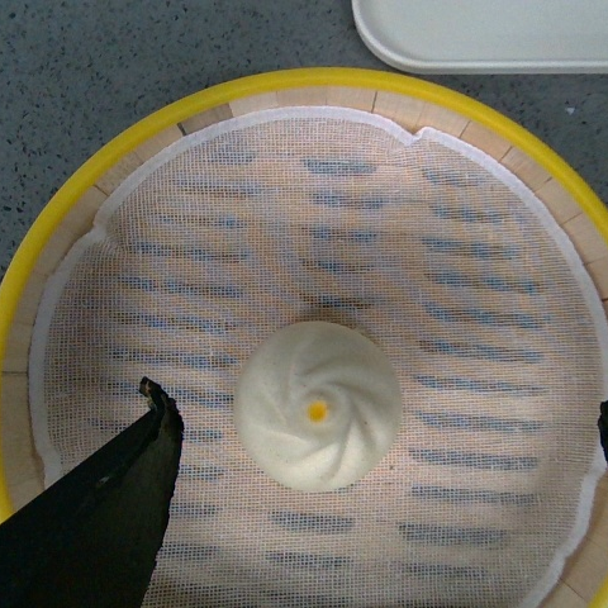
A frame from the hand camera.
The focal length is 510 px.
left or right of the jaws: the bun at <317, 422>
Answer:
For the bun at <317, 422>, it's left.
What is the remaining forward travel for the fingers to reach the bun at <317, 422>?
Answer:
3.5cm.
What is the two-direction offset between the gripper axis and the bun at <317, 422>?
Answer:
You'd move 1.7cm left and 3.7cm down.
